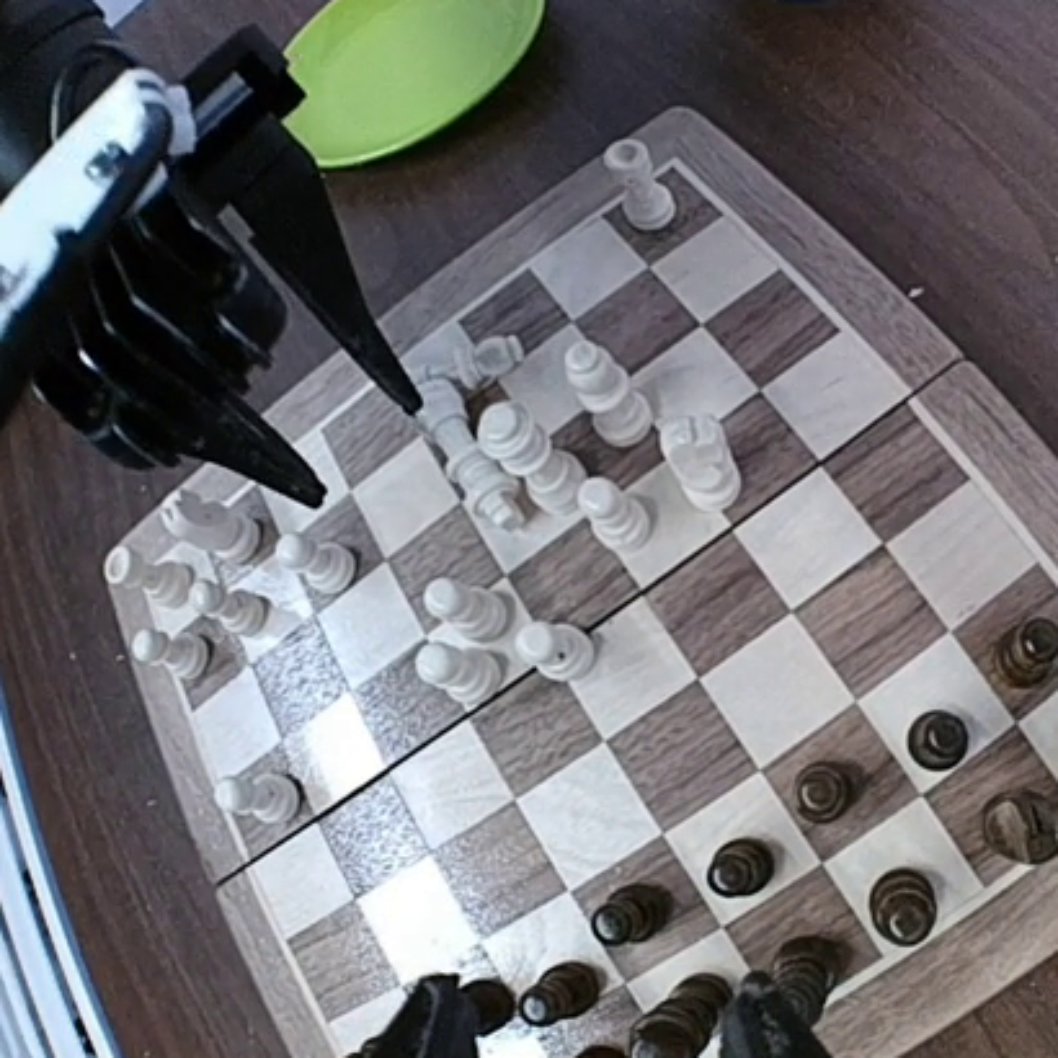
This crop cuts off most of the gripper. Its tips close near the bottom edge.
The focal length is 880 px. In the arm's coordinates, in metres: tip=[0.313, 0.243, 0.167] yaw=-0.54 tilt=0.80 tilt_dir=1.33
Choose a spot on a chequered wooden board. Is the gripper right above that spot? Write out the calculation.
Chequered wooden board: pixel (778, 633)
Where the gripper would land: (742, 917)
Error right in the picture: about 0.013 m
Error up in the picture: about 0.074 m
Picture right, in the arm's axes = (cos(yaw), sin(yaw)) = (cos(-0.54), sin(-0.54)) = (0.858, -0.514)
Picture up, in the arm's axes = (-sin(yaw), cos(yaw)) = (0.514, 0.858)
Move = error right * picture right + error up * picture up = 0.013 * (0.858, -0.514) + 0.074 * (0.514, 0.858) = (0.049, 0.057) m
Goal = tip + move = (0.313, 0.243) + (0.049, 0.057) = (0.362, 0.300) m
Length of the move = sqrt(0.049^2 + 0.057^2) = 0.075 m
Lined up (within 0.02 m)? 0.075 >= 0.02, so no
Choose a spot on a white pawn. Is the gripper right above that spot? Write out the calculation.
White pawn: pixel (558, 651)
Where the gripper would land: (742, 917)
Error right in the picture: about -0.044 m
Error up in the picture: about 0.072 m
Picture right, in the arm's axes = (cos(yaw), sin(yaw)) = (cos(-0.54), sin(-0.54)) = (0.858, -0.514)
Picture up, in the arm's axes = (-sin(yaw), cos(yaw)) = (0.514, 0.858)
Move = error right * picture right + error up * picture up = -0.044 * (0.858, -0.514) + 0.072 * (0.514, 0.858) = (-0.001, 0.084) m
Goal = tip + move = (0.313, 0.243) + (-0.001, 0.084) = (0.312, 0.327) m
Length of the move = sqrt((-0.001)^2 + 0.084^2) = 0.084 m
Lined up (within 0.02 m)? 0.084 >= 0.02, so no
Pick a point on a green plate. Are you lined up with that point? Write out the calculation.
Green plate: pixel (416, 45)
Where the gripper would land: (742, 917)
Error right in the picture: about -0.124 m
Error up in the picture: about 0.377 m
Picture right, in the arm's axes = (cos(yaw), sin(yaw)) = (cos(-0.54), sin(-0.54)) = (0.858, -0.514)
Picture up, in the arm's axes = (-sin(yaw), cos(yaw)) = (0.514, 0.858)
Move = error right * picture right + error up * picture up = -0.124 * (0.858, -0.514) + 0.377 * (0.514, 0.858) = (0.087, 0.387) m
Goal = tip + move = (0.313, 0.243) + (0.087, 0.387) = (0.400, 0.630) m
Length of the move = sqrt(0.087^2 + 0.387^2) = 0.397 m
Lined up (within 0.02 m)? 0.397 >= 0.02, so no
